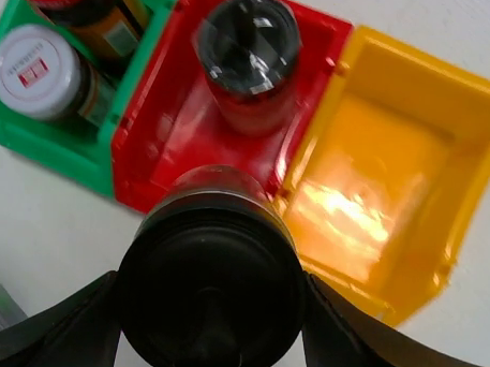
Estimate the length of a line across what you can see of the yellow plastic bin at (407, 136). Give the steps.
True size ≈ 11.7 cm
Edges: (302, 141), (471, 215)
Size in pixels = √((471 - 302)² + (215 - 141)²) = 184 px
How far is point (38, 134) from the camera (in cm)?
35.1
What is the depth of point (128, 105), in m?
0.292
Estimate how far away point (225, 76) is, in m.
0.250
